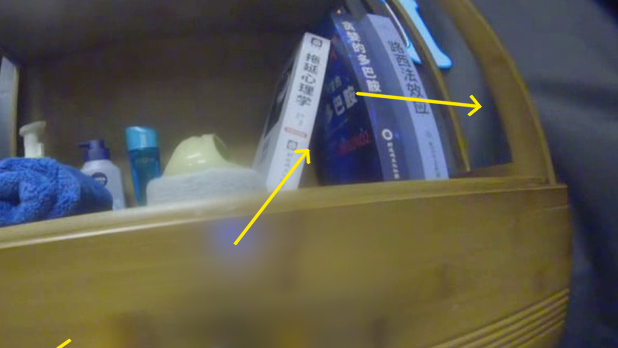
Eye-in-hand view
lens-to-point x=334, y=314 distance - 15.1 centimeters
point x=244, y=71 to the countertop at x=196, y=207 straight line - 48.1 centimeters
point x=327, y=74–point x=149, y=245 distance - 39.6 centimeters
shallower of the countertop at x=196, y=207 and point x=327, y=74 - the countertop at x=196, y=207
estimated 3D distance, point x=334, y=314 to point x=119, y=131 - 46.6 centimeters
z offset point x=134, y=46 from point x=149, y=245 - 38.9 centimeters
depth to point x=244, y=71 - 56.7 centimeters
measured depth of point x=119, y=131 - 47.4 centimeters
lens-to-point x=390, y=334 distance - 15.9 centimeters
